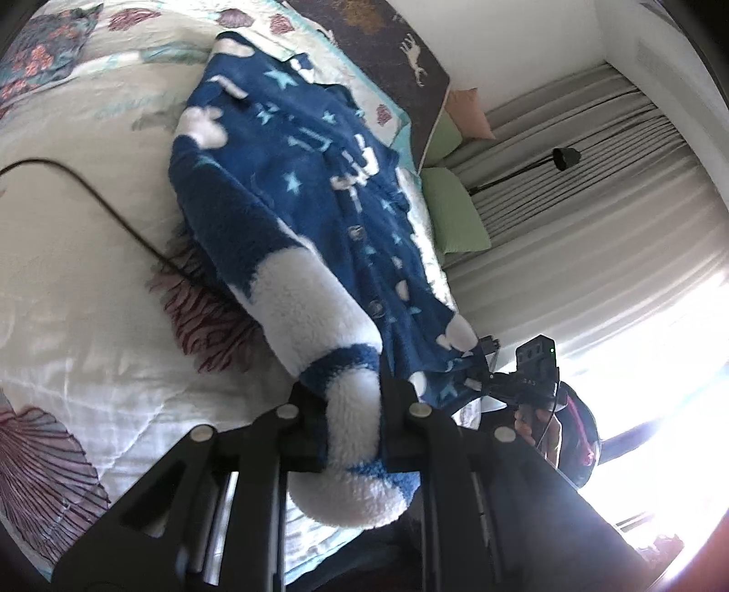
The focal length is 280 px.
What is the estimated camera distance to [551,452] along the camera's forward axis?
10.55 inches

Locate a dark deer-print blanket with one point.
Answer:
(387, 46)

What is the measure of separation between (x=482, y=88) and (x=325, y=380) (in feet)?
6.347

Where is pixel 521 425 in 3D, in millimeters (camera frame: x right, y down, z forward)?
(236, 187, 306)

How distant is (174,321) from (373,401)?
0.121 metres

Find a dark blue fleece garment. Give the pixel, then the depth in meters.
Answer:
(292,182), 0.237 meters

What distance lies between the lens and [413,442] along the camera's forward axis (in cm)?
7.1

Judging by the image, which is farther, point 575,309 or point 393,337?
point 575,309

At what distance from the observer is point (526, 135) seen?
1283 millimetres

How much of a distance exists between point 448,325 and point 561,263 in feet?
4.190

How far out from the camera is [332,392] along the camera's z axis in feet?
0.279

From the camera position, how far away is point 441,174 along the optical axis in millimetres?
1428

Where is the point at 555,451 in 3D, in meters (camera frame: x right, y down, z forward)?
(0.282, 0.224, 0.265)

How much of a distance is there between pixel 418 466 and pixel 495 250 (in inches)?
61.39

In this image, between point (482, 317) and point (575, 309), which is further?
point (482, 317)

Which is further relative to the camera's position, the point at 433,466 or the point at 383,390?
the point at 383,390

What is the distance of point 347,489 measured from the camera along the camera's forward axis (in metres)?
0.065

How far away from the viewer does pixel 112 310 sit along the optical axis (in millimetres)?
105

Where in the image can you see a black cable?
(90, 188)

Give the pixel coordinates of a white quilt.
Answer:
(91,296)

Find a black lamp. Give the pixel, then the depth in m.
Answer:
(565, 157), 0.959 m

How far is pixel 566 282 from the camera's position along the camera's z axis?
113.6cm
